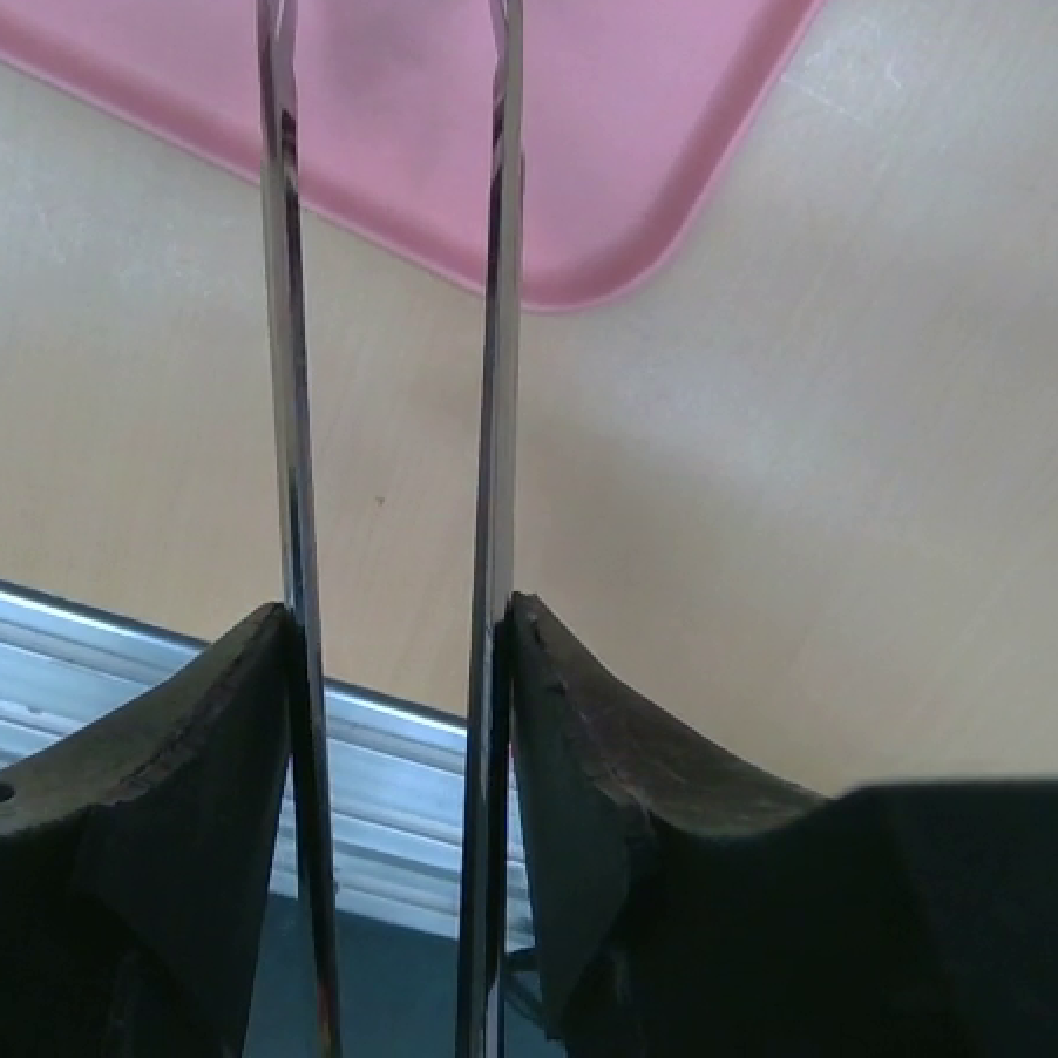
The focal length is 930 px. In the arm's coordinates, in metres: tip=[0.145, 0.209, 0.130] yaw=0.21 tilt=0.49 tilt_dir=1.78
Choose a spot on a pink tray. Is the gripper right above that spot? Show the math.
Pink tray: pixel (660, 31)
Spot straight below the gripper: (414, 428)
Offset right in the picture ≈ 0.056 m
Offset up in the picture ≈ 0.092 m
Picture right, in the arm's axes = (cos(yaw), sin(yaw)) = (cos(0.21), sin(0.21)) = (0.978, 0.208)
Picture up, in the arm's axes = (-sin(yaw), cos(yaw)) = (-0.208, 0.978)
Move = offset right × picture right + offset up × picture up = 0.056 × (0.978, 0.208) + 0.092 × (-0.208, 0.978) = (0.036, 0.102) m
Goal = tip + move = (0.145, 0.209) + (0.036, 0.102) = (0.181, 0.311) m
Distance to move = √(0.036² + 0.102²) = 0.108 m
Lined up (within 0.02 m)? 0.108 ≥ 0.02, so no
